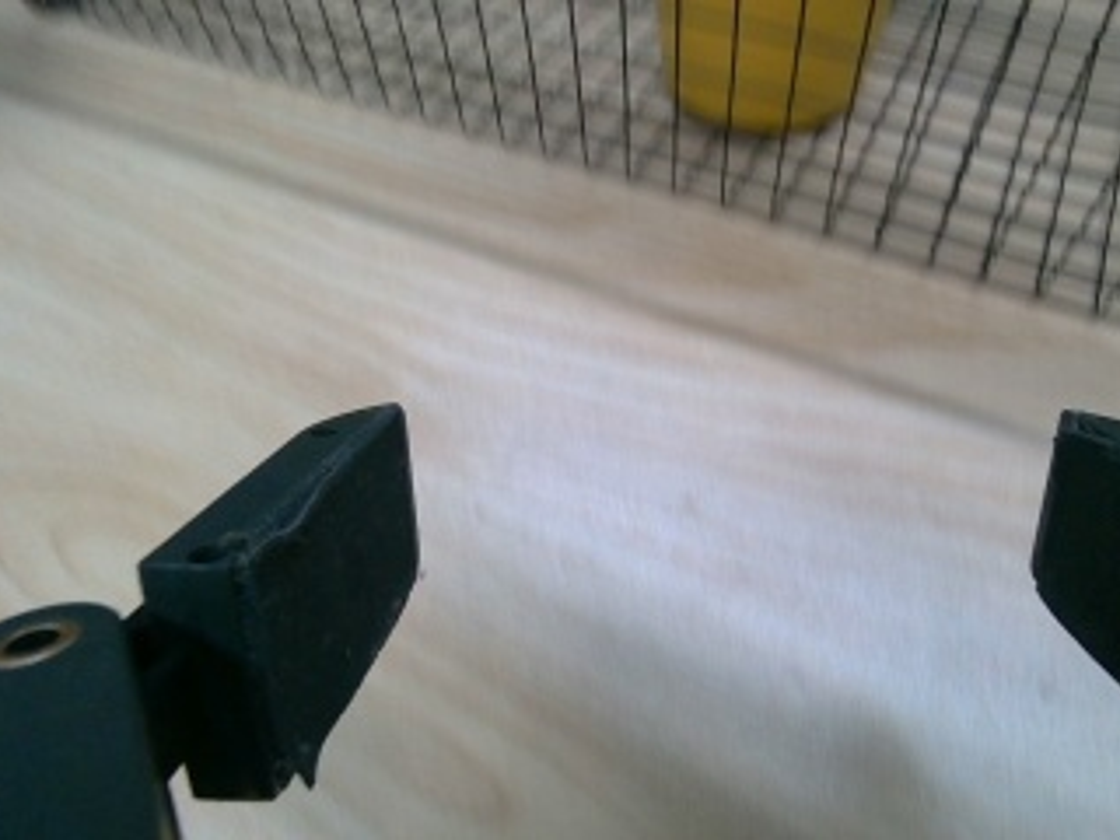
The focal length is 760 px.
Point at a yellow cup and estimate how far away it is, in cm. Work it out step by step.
Position in the image: (747, 61)
Edge pixels: (666, 66), (862, 66)
Apparent span = 862 - 666 = 196 px
True span ≈ 5.2 cm
Distance = focal length · true span / apparent span = 760 · 5.2 / 196 = 20.2 cm
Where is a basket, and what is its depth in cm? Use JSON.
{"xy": [1086, 152], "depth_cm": 20.7}
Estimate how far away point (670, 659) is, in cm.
13.0
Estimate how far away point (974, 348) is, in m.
0.168
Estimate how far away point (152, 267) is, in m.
0.189
